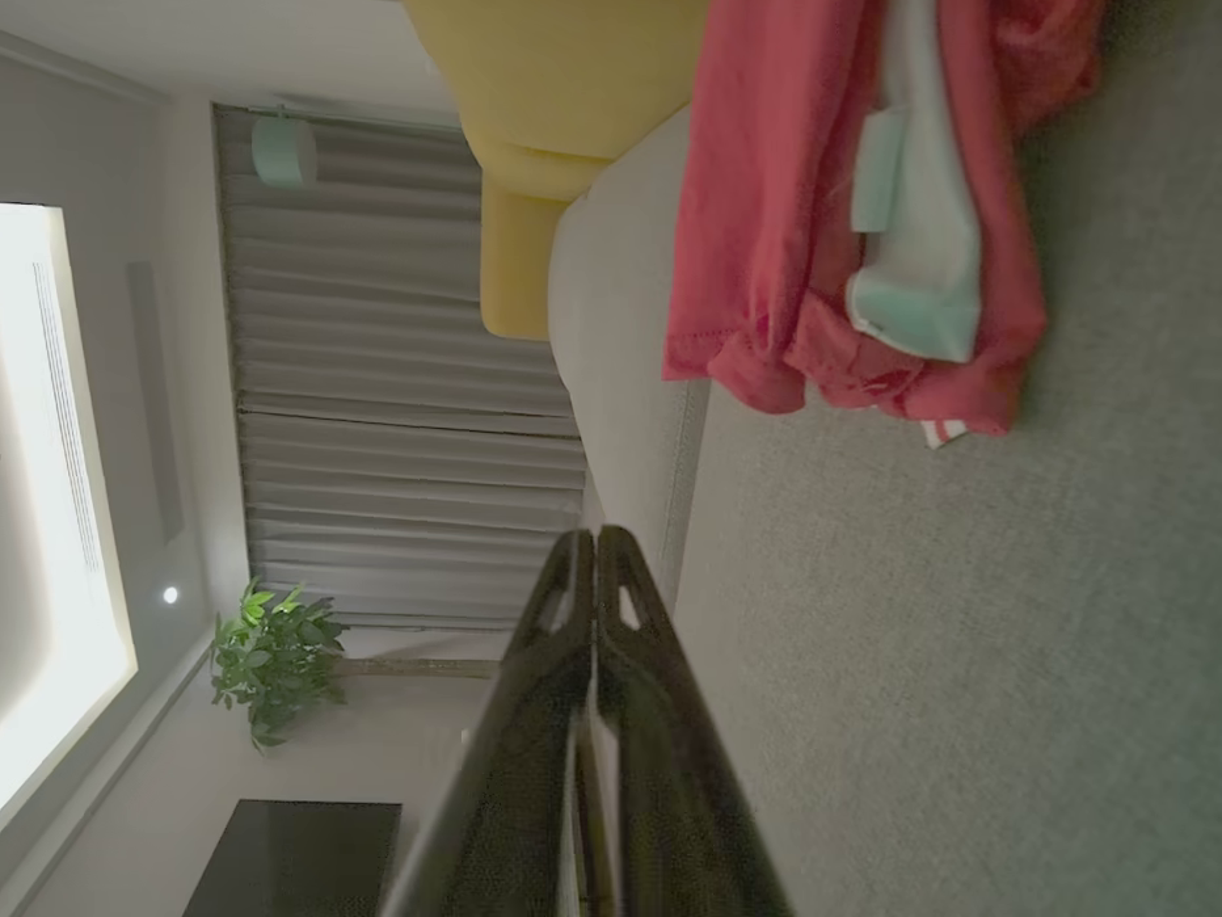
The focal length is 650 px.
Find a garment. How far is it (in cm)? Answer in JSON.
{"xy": [765, 335], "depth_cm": 17.1}
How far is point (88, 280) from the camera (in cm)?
282.1
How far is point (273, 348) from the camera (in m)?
3.586
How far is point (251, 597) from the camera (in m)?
3.510
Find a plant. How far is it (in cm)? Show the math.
Position in the image: (275, 639)
Edges: (276, 744), (278, 603)
Span in pixels = sqrt((278 - 276)**2 + (744 - 603)**2) = 141 px
Physical span ~ 72.3 cm
Distance = focal length * physical span / span in pixels = 650 * 72.3 / 141 = 333.3 cm
